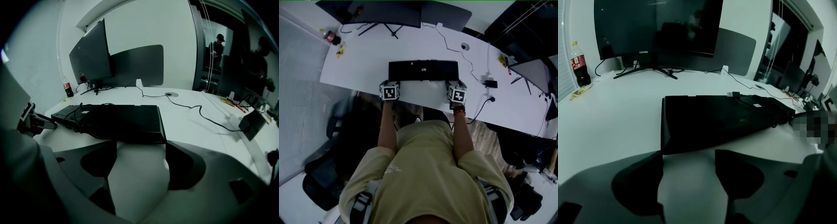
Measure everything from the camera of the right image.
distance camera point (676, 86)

28.2 centimetres

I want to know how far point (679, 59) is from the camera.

41.8 centimetres

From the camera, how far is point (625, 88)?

23.2 centimetres

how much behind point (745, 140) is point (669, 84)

13.3 centimetres

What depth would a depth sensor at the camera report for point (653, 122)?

14.9 centimetres

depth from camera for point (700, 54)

31.6 centimetres

